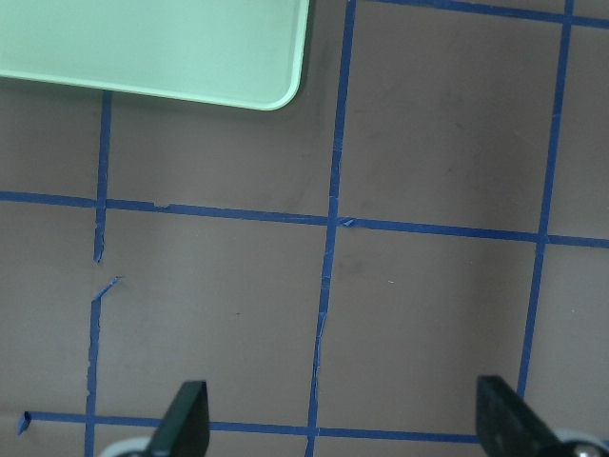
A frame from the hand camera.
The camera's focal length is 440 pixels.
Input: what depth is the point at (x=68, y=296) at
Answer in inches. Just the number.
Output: 18.3
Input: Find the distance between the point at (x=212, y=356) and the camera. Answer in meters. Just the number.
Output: 0.481
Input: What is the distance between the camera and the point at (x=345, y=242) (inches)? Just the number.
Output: 18.8
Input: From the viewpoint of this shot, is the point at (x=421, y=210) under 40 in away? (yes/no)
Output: yes
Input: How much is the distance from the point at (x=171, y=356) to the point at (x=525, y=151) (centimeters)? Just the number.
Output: 44.3
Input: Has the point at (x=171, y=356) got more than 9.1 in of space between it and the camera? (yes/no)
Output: yes
